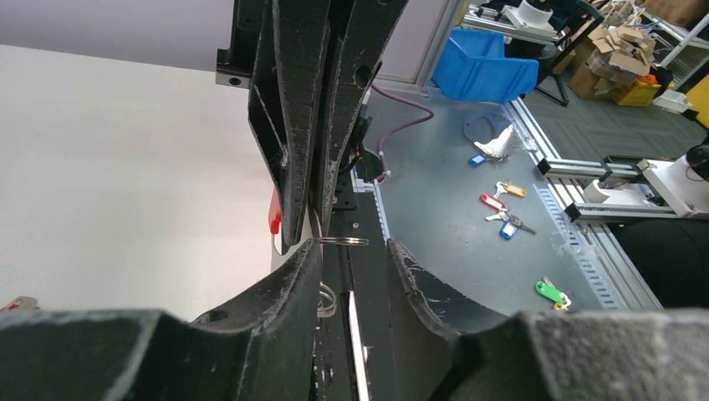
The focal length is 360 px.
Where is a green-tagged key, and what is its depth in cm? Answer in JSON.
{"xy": [548, 290], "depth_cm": 55.1}
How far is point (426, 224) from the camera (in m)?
0.585
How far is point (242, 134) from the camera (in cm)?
62.4
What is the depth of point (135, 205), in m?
0.487
